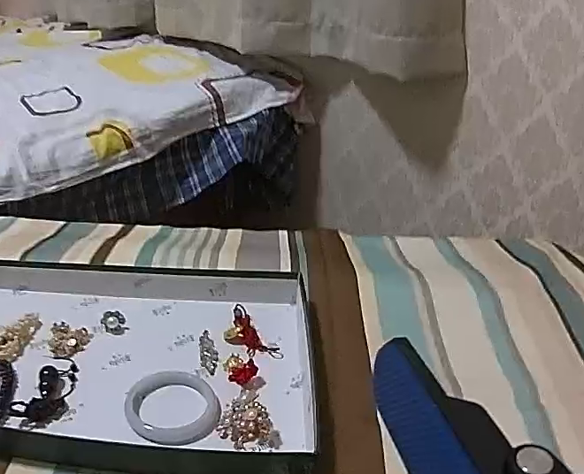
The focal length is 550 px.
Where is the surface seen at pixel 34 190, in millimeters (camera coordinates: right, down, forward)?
(-413, -74, 806)

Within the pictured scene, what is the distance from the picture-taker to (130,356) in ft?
1.42

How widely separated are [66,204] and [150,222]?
0.623 ft

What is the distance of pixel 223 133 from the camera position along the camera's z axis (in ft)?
3.41

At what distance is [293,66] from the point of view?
117.1 cm

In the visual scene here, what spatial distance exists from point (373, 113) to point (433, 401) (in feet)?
3.38

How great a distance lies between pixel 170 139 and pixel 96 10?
2.279ft

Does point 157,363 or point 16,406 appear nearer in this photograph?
point 16,406

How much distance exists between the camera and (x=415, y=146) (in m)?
1.04

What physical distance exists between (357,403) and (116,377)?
0.19 meters

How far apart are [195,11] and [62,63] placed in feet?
1.13

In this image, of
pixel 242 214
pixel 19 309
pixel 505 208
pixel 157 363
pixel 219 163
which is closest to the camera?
pixel 157 363

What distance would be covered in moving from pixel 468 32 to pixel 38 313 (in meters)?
0.81

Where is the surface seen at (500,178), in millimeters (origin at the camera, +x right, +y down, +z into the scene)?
(384, -101, 936)

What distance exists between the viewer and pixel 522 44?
817mm

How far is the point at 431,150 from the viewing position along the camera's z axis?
40.15 inches

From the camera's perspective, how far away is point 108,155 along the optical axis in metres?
0.89

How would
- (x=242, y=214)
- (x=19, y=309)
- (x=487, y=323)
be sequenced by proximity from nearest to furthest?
(x=19, y=309) → (x=487, y=323) → (x=242, y=214)

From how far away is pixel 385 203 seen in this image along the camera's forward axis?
114.2 centimetres

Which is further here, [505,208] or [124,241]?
[505,208]

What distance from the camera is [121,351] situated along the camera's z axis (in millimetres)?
436

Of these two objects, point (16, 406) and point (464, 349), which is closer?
point (16, 406)

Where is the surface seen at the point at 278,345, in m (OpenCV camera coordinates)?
(-0.010, 0.093, 0.464)
